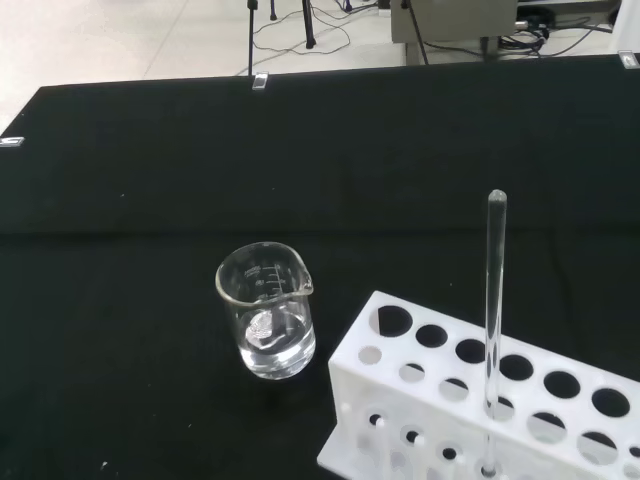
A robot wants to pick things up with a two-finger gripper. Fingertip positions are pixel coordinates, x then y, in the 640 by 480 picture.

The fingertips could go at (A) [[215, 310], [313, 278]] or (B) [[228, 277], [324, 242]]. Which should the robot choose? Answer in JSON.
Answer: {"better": "A", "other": "slips"}

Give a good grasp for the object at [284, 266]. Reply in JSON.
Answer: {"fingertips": [[211, 312], [322, 283]]}

